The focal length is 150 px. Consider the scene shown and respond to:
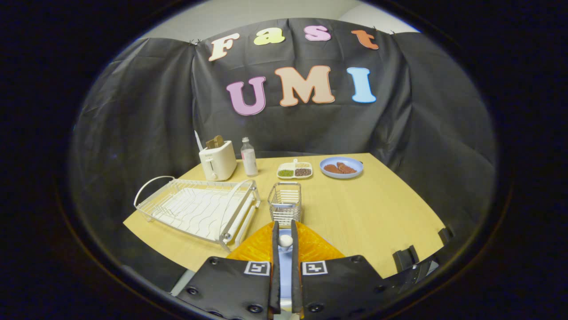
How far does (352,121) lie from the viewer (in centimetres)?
78.8

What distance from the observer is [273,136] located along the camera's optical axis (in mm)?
947

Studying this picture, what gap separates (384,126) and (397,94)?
0.300m

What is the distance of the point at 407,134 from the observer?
707 millimetres

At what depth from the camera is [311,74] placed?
0.729 metres

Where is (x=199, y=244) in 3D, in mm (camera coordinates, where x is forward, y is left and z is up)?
(295, 247, -255)

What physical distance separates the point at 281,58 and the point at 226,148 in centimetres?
78.0

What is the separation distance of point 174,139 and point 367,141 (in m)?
1.335

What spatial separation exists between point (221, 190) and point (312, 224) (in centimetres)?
37.8

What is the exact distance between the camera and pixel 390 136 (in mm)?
744

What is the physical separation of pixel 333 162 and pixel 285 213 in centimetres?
43.1

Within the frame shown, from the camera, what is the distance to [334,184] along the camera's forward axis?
1.720 ft

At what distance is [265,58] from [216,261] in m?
1.140

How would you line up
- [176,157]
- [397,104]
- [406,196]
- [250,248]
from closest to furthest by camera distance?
[250,248]
[406,196]
[397,104]
[176,157]

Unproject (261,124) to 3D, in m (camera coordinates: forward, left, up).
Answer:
(0.930, 0.172, 0.316)

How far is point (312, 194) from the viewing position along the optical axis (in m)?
0.490

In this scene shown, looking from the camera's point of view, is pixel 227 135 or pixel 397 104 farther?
pixel 227 135

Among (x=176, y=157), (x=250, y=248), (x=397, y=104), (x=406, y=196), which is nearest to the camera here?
(x=250, y=248)

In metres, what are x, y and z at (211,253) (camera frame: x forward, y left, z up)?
(0.272, 0.195, -0.259)

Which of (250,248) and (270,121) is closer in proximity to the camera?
(250,248)

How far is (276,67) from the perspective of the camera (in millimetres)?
747

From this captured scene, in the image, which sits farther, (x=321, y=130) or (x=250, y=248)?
(x=321, y=130)

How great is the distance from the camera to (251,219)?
1.342ft
